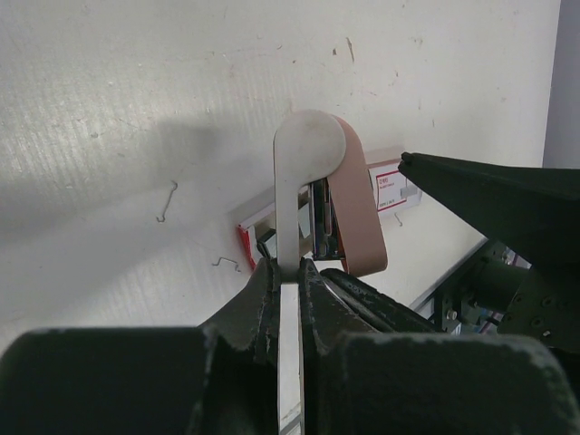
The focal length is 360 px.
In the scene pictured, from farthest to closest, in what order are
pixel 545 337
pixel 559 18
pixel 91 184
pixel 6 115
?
pixel 559 18, pixel 91 184, pixel 6 115, pixel 545 337

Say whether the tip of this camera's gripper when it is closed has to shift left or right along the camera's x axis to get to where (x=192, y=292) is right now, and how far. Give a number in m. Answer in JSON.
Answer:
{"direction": "left", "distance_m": 0.050}

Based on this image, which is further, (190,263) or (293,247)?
(190,263)

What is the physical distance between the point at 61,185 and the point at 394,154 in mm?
231

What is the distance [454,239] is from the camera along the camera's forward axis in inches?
15.55

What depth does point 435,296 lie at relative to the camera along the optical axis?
39.1 cm

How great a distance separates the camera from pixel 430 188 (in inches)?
6.32

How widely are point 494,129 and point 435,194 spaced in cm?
32.5

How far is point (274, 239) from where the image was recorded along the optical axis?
204mm

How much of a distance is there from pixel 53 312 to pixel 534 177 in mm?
192

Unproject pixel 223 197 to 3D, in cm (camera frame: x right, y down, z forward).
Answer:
(-3.5, -1.2, 18.5)

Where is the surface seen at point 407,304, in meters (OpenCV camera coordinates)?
(0.114, 0.082, 0.345)

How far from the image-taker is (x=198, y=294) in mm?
185

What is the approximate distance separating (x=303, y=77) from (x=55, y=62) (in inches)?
4.91

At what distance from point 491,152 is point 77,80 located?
0.436 metres

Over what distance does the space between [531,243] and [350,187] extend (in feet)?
0.281

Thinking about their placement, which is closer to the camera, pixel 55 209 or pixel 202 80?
pixel 55 209

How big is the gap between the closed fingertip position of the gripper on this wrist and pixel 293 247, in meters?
0.022

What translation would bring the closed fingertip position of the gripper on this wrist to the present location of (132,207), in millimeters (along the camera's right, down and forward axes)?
(-69, -24, 5)

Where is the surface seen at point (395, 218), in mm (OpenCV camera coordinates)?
(89, -2, 302)

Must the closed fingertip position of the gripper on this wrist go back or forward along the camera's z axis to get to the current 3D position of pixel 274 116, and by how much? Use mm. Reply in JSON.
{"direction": "forward", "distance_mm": 48}

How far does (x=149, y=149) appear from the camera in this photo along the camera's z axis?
15.5cm

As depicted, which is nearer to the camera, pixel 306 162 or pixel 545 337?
pixel 545 337

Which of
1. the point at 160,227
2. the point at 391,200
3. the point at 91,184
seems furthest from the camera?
the point at 391,200

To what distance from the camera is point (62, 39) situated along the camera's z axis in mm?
127

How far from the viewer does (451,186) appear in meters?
0.151

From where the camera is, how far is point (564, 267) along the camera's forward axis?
0.150 metres
